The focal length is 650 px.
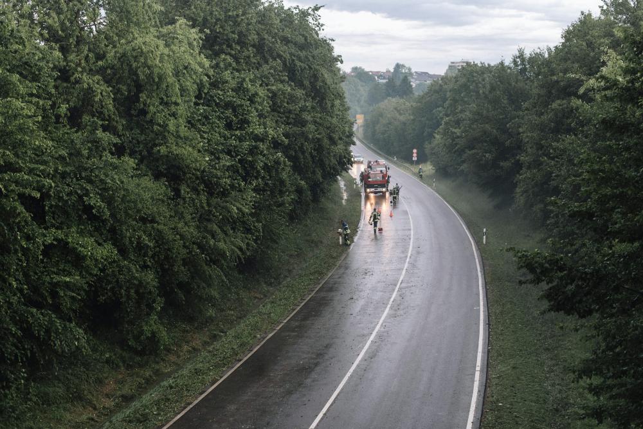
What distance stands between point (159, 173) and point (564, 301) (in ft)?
54.4

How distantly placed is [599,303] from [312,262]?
23.4 m

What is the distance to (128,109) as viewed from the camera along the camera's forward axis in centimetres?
2445

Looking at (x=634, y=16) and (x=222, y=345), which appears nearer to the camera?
(x=222, y=345)

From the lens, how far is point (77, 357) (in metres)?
18.1

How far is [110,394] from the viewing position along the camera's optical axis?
58.9 ft

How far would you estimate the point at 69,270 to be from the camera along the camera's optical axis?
1689 cm

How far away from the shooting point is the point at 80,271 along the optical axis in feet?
56.7

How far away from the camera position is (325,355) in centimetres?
2042

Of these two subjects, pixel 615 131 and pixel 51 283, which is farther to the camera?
pixel 51 283

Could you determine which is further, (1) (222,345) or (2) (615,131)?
(1) (222,345)

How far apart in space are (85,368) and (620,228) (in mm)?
14120

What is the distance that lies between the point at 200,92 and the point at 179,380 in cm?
1436

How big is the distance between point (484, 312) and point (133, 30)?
16917mm

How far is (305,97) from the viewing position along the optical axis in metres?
42.2

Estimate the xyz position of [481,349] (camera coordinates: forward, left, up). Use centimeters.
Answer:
(2081, -512, -433)

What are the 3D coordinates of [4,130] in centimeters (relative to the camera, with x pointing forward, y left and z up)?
(1580, 773, 204)

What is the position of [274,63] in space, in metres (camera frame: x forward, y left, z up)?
(37.25, 2.68, 8.67)

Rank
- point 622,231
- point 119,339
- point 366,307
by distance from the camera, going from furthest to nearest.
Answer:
point 366,307 > point 119,339 > point 622,231

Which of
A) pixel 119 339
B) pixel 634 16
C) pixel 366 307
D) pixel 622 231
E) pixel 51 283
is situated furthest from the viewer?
pixel 634 16

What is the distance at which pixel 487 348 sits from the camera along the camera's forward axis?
2094 cm

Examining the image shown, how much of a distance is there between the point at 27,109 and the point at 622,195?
13.7 meters

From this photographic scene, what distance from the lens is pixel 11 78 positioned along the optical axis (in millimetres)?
16531
